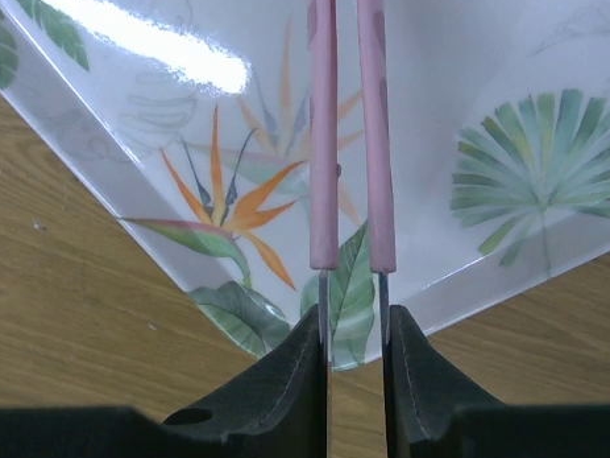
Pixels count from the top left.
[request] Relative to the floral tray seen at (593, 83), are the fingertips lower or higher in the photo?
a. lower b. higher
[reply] a
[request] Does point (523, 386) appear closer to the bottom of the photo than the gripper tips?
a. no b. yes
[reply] b
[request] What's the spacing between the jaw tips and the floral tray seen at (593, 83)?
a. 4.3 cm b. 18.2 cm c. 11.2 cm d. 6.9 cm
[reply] c
